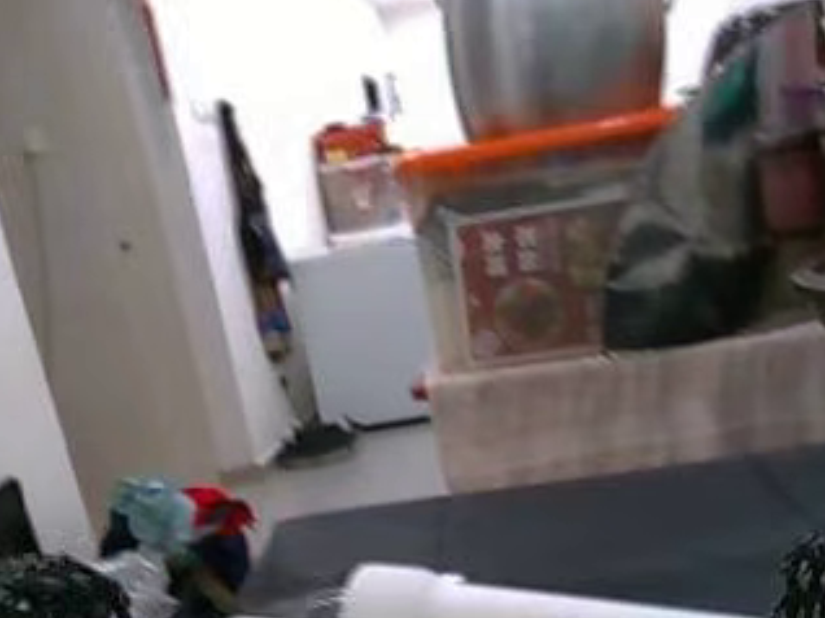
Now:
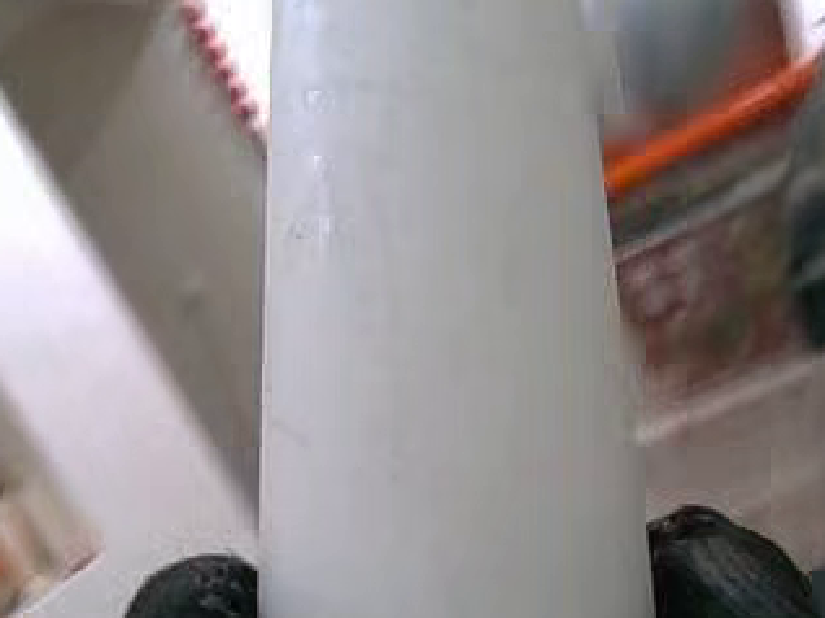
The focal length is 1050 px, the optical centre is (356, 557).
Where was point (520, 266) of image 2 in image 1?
out of view
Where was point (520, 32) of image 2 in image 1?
out of view
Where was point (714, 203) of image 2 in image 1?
[566, 201]
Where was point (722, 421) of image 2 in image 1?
[521, 387]
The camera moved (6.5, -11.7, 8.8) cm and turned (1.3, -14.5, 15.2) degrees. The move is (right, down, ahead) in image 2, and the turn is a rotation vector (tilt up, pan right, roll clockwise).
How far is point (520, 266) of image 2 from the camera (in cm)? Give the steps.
Match in image 1: out of view, so can't triangulate
Depth by eye ≈ 8.0 cm
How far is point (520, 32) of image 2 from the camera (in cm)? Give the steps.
Match in image 1: out of view, so can't triangulate
Depth by eye ≈ 8.4 cm
